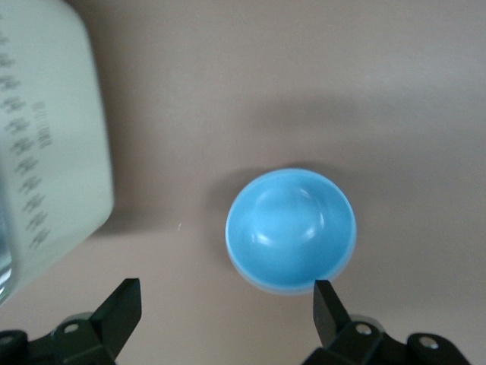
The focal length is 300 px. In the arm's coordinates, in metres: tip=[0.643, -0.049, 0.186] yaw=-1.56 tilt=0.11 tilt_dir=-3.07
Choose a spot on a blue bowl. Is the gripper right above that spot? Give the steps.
Blue bowl: at (291, 222)
Going straight down, the gripper lands at: (235, 213)
Error right in the picture ≈ 0.064 m
Error up in the picture ≈ -0.017 m
Picture right, in the arm's axes = (cos(yaw), sin(yaw)) = (cos(-1.56), sin(-1.56)) = (0.011, -1.000)
Picture up, in the arm's axes = (-sin(yaw), cos(yaw)) = (1.000, 0.011)
Move = error right × picture right + error up × picture up = 0.064 × (0.011, -1.000) + (-0.017) × (1.000, 0.011) = (-0.016, -0.064) m
Target = tip + move = (0.643, -0.049) + (-0.016, -0.064) = (0.627, -0.113) m
Length of the move = √((-0.016)² + (-0.064)²) = 0.066 m
Lined up (within 0.02 m)? 0.066 ≥ 0.02, so no
